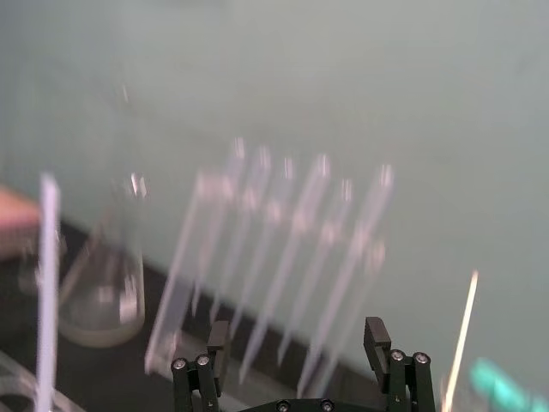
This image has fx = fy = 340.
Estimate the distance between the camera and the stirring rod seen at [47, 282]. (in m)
It's 0.178 metres away.
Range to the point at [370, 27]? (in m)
0.610 metres.
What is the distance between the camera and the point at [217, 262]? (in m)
0.767 metres.
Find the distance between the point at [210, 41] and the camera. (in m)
Its depth is about 0.708 metres.
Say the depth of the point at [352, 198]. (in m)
It's roughly 0.664 metres from the lens.
